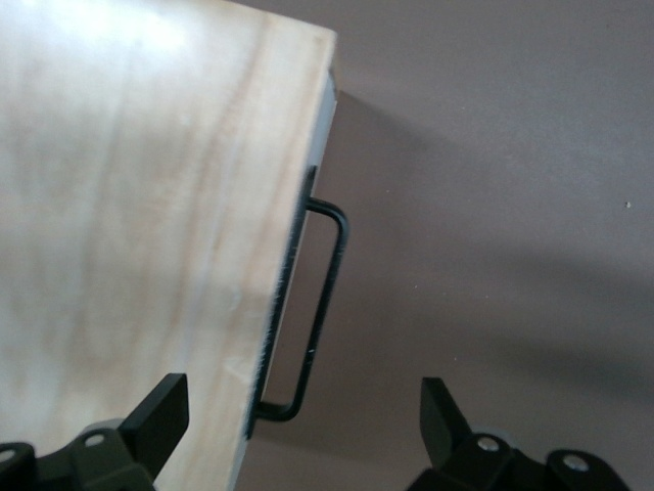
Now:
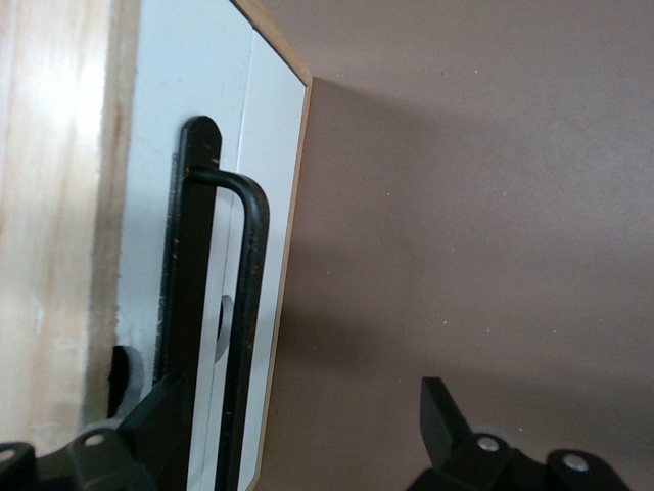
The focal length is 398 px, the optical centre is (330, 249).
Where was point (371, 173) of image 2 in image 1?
[375, 173]
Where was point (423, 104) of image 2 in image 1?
[421, 126]
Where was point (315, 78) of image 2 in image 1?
[342, 92]
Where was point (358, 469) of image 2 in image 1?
[342, 386]
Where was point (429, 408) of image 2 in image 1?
on the gripper
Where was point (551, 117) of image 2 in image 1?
[508, 149]
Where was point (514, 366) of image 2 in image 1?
[458, 318]
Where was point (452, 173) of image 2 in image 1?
[435, 181]
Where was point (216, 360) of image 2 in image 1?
[283, 315]
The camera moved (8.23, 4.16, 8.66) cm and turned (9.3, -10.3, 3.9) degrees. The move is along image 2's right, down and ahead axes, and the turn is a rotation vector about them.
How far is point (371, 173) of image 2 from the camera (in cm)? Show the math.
Match in image 1: (375, 173)
Lens distortion: small
Corrected for the turn = (375, 173) rotated by (-9.3, 10.3, -3.9) degrees = (445, 232)
Shift in x = 445 - 371 = 74 px
Pixels from centre = 445 - 330 = 115 px
Depth = (focal length * move right - pixels from centre * move ahead) / shift = (398 * 8.23 - 115 * 8.66) / 74 = (3275.54 - 995.9) / 74 = 2279.64 / 74 = 30.8 cm
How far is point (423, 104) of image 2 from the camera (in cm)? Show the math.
Match in image 1: (421, 126)
Lens distortion: small
Corrected for the turn = (421, 126) rotated by (-9.3, 10.3, -3.9) degrees = (489, 181)
Shift in y = 181 - 104 = 77 px
Pixels from centre = 181 - 249 = -68 px
Depth = (focal length * move down - pixels from centre * move ahead) / shift = (398 * 4.16 - (-68) * 8.66) / 77 = (1655.68 - (-588.88)) / 77 = 2244.56 / 77 = 29.2 cm
